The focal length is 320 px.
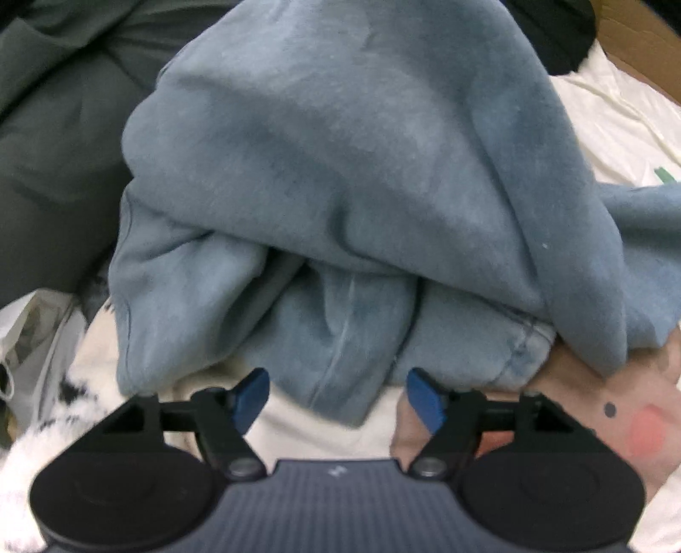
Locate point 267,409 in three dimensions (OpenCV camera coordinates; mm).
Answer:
(-44, 67, 176)

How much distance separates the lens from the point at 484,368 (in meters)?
0.14

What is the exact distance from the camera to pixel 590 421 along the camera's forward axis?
0.13 m

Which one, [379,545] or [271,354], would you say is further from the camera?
[271,354]

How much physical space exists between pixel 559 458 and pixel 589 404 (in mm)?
130

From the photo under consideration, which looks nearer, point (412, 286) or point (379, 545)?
point (379, 545)

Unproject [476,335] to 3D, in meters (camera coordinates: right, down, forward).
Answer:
(0.068, 0.019, 0.145)

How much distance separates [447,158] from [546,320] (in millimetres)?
88

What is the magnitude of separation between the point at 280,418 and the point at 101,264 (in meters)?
0.27

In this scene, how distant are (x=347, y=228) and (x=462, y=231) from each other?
0.05m

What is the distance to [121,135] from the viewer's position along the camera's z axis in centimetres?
20.5

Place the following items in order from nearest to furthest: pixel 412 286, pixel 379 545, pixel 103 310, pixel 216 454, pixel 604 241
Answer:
pixel 379 545 < pixel 216 454 < pixel 604 241 < pixel 412 286 < pixel 103 310

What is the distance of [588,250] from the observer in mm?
93

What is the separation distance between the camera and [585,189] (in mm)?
87

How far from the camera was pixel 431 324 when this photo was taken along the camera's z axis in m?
0.16

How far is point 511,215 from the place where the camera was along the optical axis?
0.12 meters

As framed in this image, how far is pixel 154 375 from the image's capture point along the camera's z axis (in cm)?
15.5

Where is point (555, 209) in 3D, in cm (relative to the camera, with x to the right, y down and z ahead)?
(8.4, -3.5, 9.8)

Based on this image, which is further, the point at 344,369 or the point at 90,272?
the point at 90,272

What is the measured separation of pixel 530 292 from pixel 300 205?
0.11 meters

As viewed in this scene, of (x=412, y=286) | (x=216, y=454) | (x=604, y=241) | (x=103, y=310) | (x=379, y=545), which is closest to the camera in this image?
(x=379, y=545)

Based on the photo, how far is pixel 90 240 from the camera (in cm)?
23.5

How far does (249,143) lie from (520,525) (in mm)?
158
